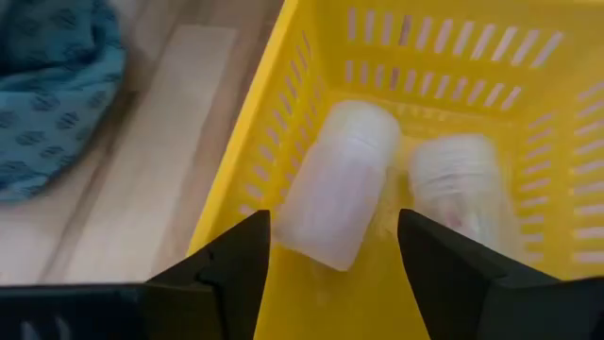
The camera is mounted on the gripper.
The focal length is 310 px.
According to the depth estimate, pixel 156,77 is 18.1 centimetres from the camera.
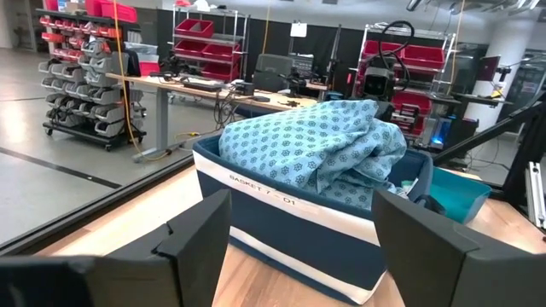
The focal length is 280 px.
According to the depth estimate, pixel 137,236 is 36.2 centimetres from the camera.
